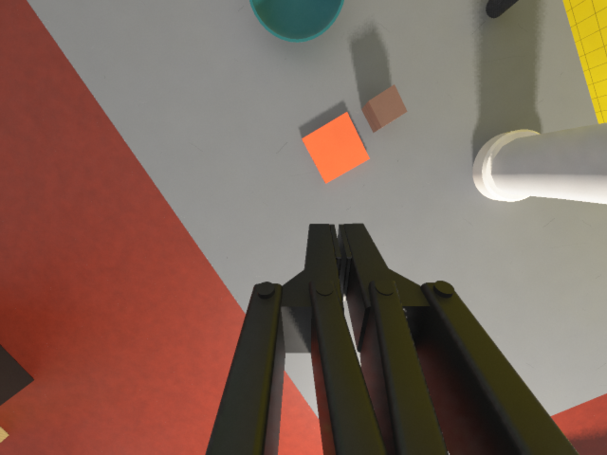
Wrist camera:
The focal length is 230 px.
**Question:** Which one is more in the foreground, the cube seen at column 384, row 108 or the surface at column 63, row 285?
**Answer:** the cube seen at column 384, row 108

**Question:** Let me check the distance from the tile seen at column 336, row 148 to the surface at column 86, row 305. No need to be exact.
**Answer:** 65 inches

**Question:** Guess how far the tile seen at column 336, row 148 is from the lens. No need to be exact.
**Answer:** 12 inches

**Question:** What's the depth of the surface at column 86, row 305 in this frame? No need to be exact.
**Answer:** 50 inches

